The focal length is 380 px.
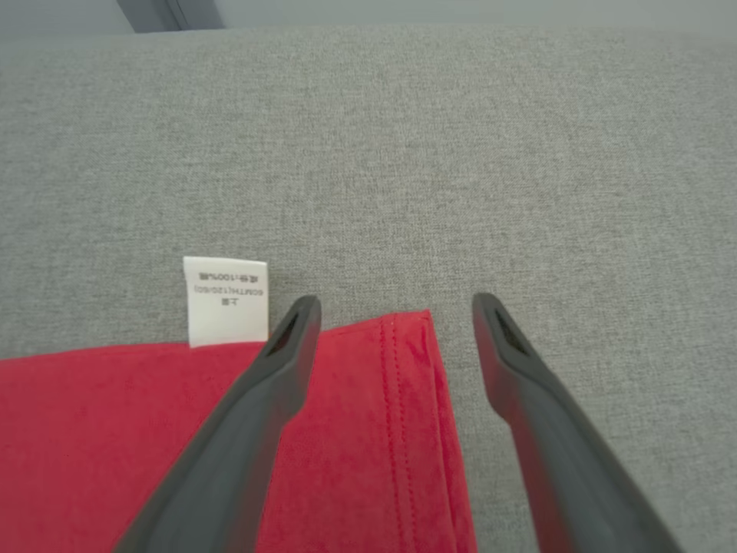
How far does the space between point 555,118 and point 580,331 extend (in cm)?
10.6

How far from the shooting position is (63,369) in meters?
0.131

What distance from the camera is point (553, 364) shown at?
0.144m

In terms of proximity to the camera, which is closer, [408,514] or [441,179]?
[408,514]

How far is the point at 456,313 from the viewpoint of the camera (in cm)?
14.8

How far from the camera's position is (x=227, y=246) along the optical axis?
151 mm

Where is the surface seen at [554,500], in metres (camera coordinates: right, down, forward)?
(0.030, 0.036, 0.060)

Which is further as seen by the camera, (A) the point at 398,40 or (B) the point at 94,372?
(A) the point at 398,40

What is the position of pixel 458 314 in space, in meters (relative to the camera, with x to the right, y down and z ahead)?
(0.035, 0.015, 0.148)

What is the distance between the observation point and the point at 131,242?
0.150m

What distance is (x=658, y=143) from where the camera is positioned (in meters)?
0.181

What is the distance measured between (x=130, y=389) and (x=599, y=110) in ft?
0.787

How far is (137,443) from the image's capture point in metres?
0.124

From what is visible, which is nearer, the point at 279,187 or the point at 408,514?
the point at 408,514

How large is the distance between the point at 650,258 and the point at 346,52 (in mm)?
177

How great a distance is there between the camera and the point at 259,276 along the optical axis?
133 mm

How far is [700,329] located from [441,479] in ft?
0.415

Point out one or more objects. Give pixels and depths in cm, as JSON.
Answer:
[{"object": "grey fabric cushion", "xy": [504, 154], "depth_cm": 17.4}, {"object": "white care tag", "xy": [226, 299], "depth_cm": 13.2}, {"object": "garment", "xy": [404, 400], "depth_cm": 13.2}]
